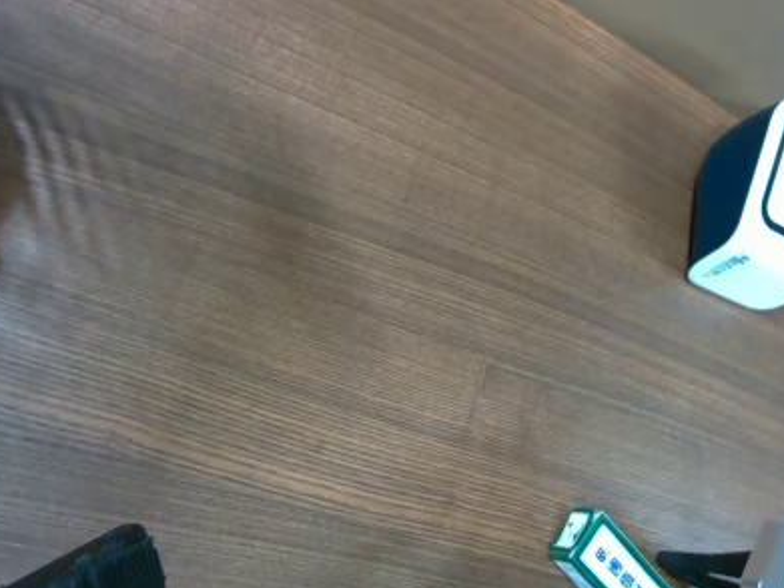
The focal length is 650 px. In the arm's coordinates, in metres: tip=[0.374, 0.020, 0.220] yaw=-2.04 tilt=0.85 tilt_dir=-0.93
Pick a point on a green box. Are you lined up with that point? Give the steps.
Green box: pixel (594, 554)
Spot straight below the gripper: (251, 527)
Offset right in the picture ≈ 0.180 m
Offset up in the picture ≈ -0.014 m
Picture right, in the arm's axes = (cos(yaw), sin(yaw)) = (cos(-2.04), sin(-2.04)) = (-0.452, -0.892)
Picture up, in the arm's axes = (-sin(yaw), cos(yaw)) = (0.892, -0.452)
Move = offset right × picture right + offset up × picture up = 0.180 × (-0.452, -0.892) + (-0.014) × (0.892, -0.452) = (-0.094, -0.154) m
Target = tip + move = (0.374, 0.020) + (-0.094, -0.154) = (0.280, -0.134) m
Distance to move = √((-0.094)² + (-0.154)²) = 0.180 m
Lined up (within 0.02 m)? 0.180 ≥ 0.02, so no
